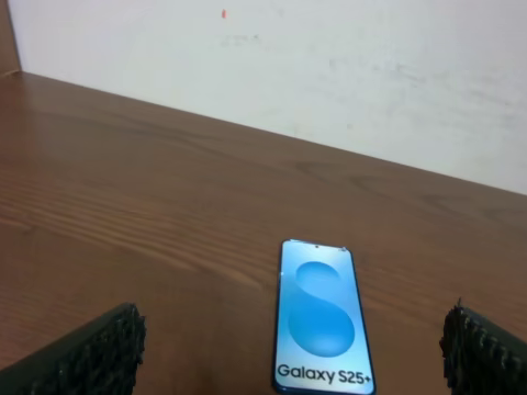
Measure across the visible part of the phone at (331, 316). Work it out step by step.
True size ≈ 7.5 cm
Opposite edges: (277, 316), (362, 316)
Size in pixels = 362 − 277 = 85 px
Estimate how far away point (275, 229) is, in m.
0.398
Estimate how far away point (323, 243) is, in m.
0.396
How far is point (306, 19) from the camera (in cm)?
52.4
